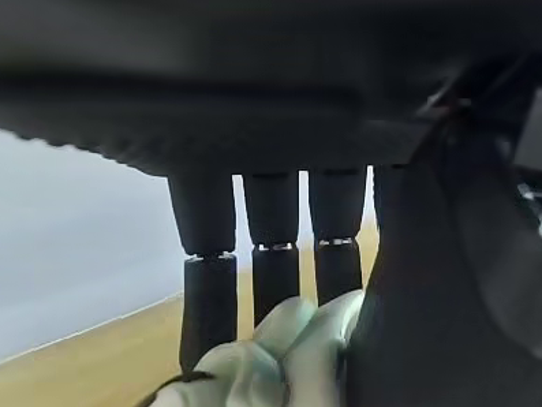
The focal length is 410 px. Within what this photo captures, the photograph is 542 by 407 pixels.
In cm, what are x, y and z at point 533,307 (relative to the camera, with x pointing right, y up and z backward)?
(3.5, -1.4, -5.3)

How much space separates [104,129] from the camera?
6.9 cm

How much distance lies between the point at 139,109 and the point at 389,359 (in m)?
0.059

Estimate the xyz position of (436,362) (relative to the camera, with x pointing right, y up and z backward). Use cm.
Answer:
(2.7, -2.6, -6.5)

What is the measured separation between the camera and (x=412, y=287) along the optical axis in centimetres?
6.7

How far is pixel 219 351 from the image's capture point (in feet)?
0.300

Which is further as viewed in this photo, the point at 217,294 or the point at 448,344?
the point at 217,294

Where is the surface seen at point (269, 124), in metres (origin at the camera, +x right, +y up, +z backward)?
(0.000, 0.012, -0.065)

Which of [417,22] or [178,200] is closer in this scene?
[417,22]

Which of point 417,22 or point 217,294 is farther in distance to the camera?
point 217,294

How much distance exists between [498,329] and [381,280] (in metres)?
0.022

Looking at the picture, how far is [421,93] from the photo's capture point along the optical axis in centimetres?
5.9

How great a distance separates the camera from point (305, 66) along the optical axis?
5.7 centimetres

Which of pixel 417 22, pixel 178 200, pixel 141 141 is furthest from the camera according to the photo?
pixel 178 200

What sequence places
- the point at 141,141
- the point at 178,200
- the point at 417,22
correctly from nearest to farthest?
the point at 417,22 → the point at 141,141 → the point at 178,200

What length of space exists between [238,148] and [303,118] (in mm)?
15

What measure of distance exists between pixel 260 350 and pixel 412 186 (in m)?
0.050

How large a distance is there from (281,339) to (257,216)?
4.9 centimetres

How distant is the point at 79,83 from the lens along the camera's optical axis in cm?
6.1

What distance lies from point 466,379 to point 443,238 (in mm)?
22

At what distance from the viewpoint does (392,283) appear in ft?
0.234

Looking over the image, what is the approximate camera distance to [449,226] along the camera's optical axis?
0.060 metres

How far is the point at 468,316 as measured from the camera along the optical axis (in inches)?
2.33
